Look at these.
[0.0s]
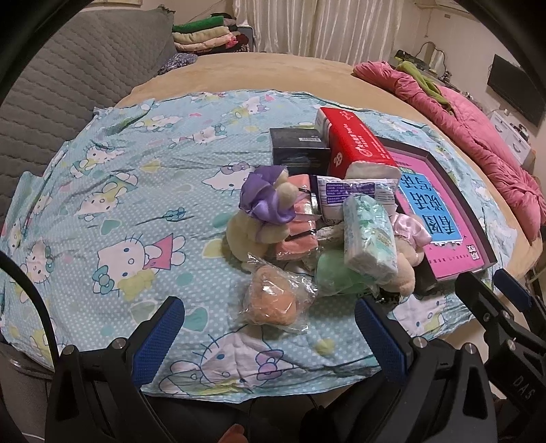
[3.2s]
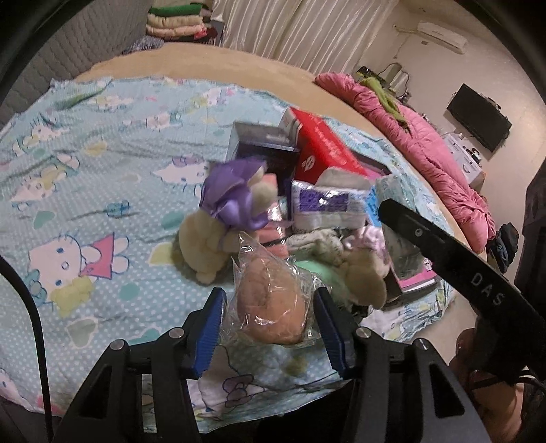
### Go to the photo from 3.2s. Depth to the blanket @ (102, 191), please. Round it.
The camera sees the blanket @ (102, 191) at a depth of 17 cm.

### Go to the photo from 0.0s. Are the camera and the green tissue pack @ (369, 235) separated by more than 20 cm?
No

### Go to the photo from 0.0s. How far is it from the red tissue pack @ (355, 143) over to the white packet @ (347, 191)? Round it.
The real-world distance between the red tissue pack @ (355, 143) and the white packet @ (347, 191) is approximately 7 cm.

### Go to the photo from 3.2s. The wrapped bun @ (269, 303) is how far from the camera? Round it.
From where the picture was taken, the wrapped bun @ (269, 303) is about 10 cm away.

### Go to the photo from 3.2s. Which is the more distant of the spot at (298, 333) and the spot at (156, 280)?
For the spot at (298, 333) versus the spot at (156, 280), the deeper object is the spot at (156, 280).

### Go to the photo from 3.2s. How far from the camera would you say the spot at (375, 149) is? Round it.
The distance from the camera to the spot at (375, 149) comes out to 58 cm.

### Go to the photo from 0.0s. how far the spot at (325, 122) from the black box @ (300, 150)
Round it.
The straight-line distance between the spot at (325, 122) and the black box @ (300, 150) is 8 cm.

